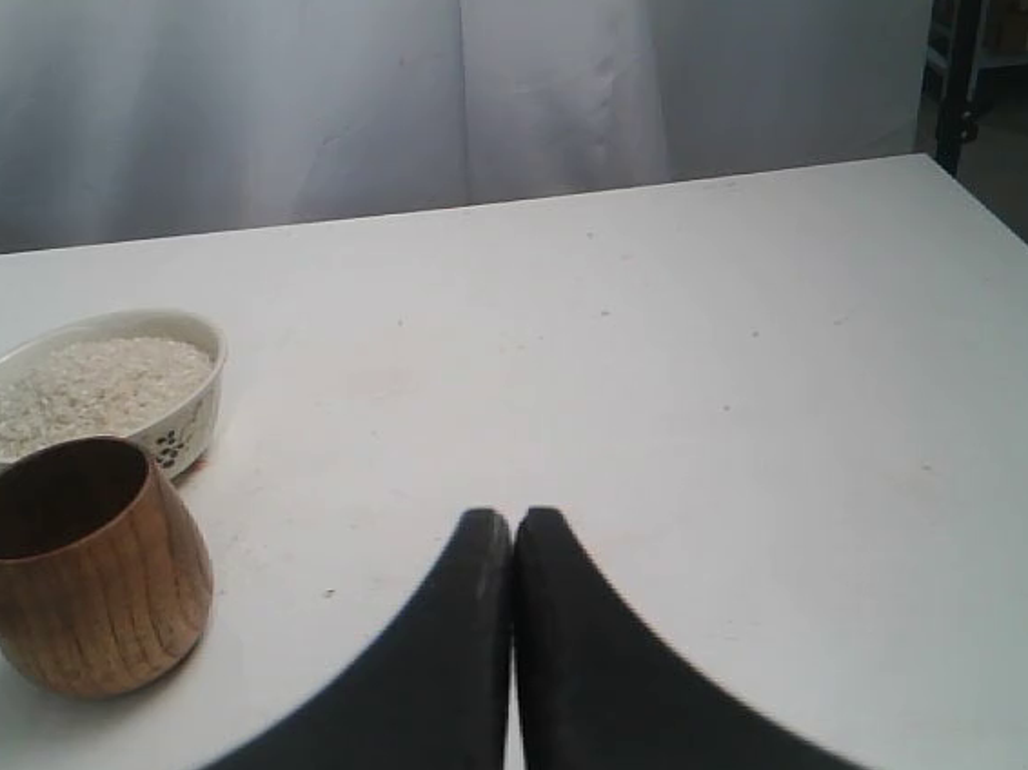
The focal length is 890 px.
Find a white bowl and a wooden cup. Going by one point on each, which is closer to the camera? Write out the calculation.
White bowl: at (193, 425), depth ≈ 41.2 cm
Wooden cup: at (80, 571), depth ≈ 29.1 cm
Comparison: 29.1 < 41.2
Closer to the camera: wooden cup
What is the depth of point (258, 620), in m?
0.36
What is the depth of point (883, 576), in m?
0.34
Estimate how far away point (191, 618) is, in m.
0.33
